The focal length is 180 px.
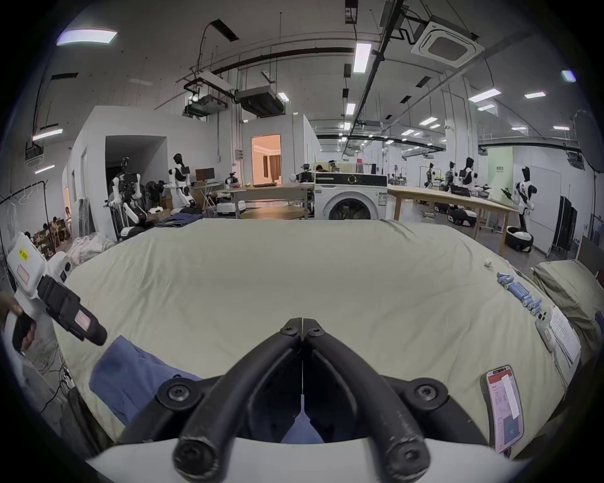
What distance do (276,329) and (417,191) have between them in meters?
1.450

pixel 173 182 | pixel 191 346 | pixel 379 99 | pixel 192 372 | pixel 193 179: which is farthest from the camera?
pixel 379 99

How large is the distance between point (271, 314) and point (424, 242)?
0.666 m

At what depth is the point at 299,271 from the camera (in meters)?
0.477

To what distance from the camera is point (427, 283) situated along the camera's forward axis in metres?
0.380

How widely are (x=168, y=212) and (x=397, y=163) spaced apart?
26.726 ft

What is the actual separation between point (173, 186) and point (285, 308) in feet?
13.031

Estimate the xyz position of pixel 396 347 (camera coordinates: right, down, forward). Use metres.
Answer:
(0.153, 0.172, 0.231)

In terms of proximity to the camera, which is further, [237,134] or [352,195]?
[237,134]

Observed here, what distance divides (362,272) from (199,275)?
0.449 metres

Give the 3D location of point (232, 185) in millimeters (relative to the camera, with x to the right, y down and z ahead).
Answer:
(-1507, -1228, 3603)

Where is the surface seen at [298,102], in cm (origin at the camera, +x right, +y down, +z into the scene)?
(-16.7, -659.1, 684.9)

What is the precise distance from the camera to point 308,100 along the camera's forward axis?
6.637 meters

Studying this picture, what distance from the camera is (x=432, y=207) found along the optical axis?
4.498 m

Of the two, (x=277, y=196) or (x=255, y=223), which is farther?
(x=277, y=196)

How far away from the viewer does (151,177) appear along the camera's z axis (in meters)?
3.818

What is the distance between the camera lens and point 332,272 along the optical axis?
46.6 cm

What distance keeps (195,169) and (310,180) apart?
4.160 m

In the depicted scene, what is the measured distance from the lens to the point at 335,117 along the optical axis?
22.616 feet

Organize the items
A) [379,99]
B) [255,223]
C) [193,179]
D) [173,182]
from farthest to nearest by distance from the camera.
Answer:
[379,99], [193,179], [173,182], [255,223]

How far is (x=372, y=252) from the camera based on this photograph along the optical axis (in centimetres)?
57.5

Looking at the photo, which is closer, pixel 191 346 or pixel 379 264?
pixel 191 346

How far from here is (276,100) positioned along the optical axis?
454.7 cm
